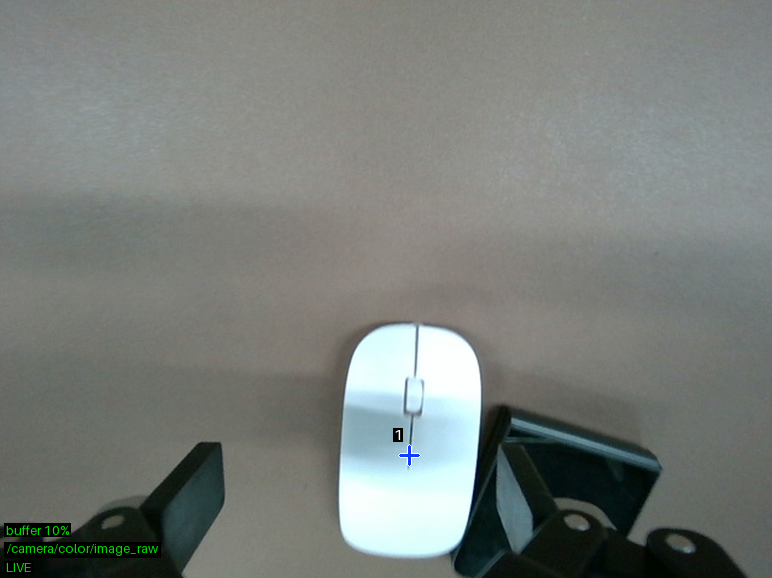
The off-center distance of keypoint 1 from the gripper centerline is 1.8 cm to the right.
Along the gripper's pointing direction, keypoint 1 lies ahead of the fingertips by 2.5 cm.
